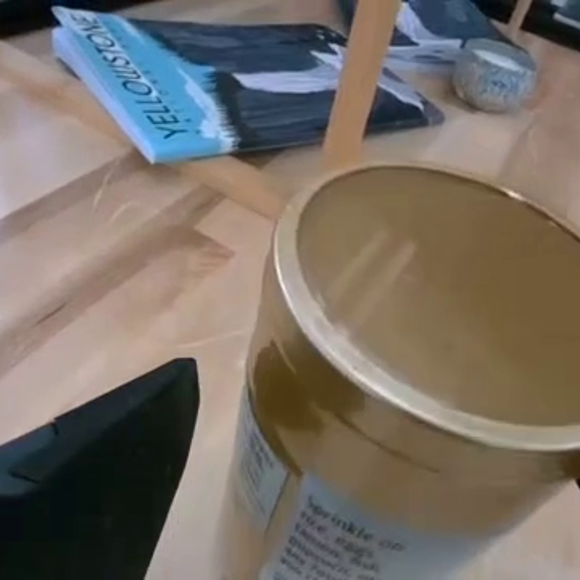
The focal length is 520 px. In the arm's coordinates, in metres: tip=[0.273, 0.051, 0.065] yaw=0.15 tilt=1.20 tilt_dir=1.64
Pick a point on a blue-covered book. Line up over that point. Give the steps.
Blue-covered book: at (215, 79)
Going straight down, the gripper lands at: (291, 539)
Error right in the picture ≈ -0.063 m
Error up in the picture ≈ 0.254 m
Picture right, in the arm's axes = (cos(yaw), sin(yaw)) = (cos(0.15), sin(0.15)) = (0.989, 0.149)
Picture up, in the arm's axes = (-sin(yaw), cos(yaw)) = (-0.149, 0.989)
Move = error right * picture right + error up * picture up = -0.063 * (0.989, 0.149) + 0.254 * (-0.149, 0.989) = (-0.100, 0.242) m
Goal = tip + move = (0.273, 0.051) + (-0.100, 0.242) = (0.173, 0.293) m
Length of the move = sqrt((-0.100)^2 + 0.242^2) = 0.262 m
Lined up before moving (within 0.02 m)? 0.262 >= 0.02, so no
